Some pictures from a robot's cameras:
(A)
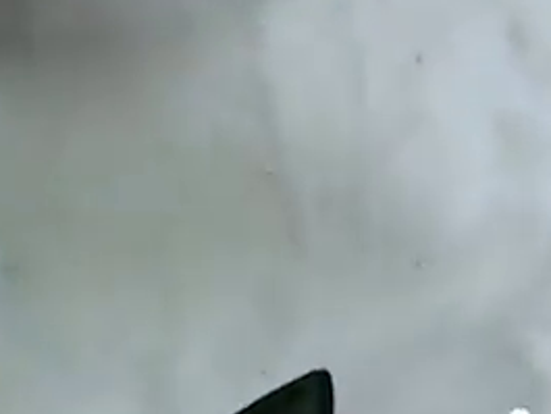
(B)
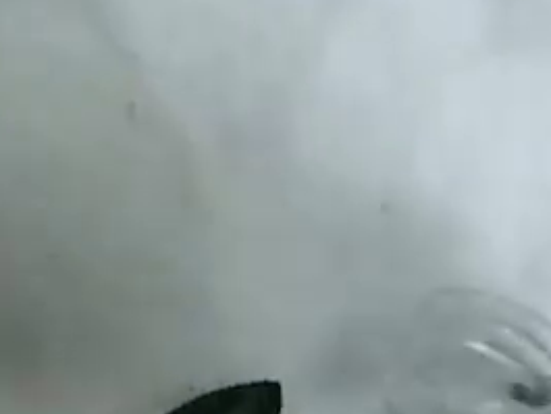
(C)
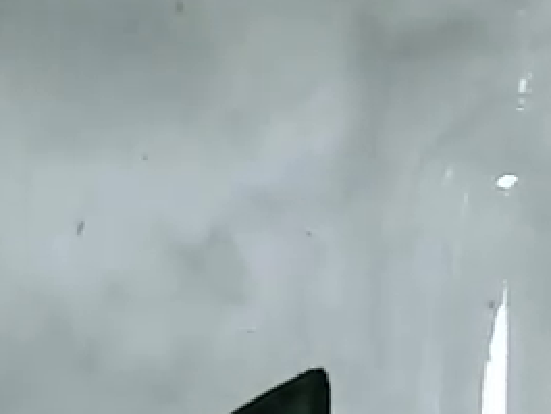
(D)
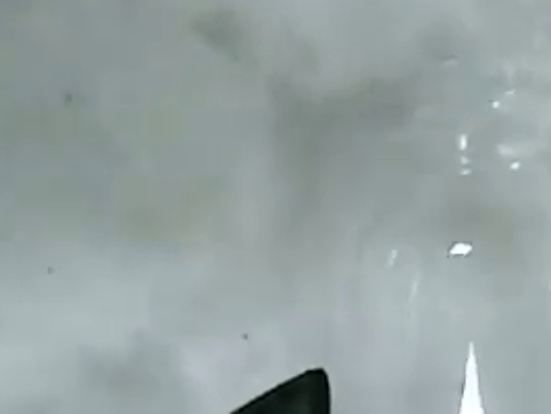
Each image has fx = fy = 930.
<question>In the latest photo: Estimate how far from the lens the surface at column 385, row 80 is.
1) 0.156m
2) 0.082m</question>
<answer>1</answer>
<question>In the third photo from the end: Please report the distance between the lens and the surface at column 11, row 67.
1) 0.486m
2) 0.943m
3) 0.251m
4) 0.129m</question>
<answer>4</answer>
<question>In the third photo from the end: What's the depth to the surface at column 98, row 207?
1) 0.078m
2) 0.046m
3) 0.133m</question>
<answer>3</answer>
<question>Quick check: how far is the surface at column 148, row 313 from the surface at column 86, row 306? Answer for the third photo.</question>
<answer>0.011m</answer>
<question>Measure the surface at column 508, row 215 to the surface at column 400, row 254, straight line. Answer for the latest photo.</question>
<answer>0.020m</answer>
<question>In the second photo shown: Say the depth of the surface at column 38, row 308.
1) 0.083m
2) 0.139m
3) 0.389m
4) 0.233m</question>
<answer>2</answer>
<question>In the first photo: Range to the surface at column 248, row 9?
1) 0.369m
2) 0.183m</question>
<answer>2</answer>
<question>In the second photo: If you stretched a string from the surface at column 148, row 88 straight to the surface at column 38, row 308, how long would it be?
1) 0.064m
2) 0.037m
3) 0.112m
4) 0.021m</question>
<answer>2</answer>
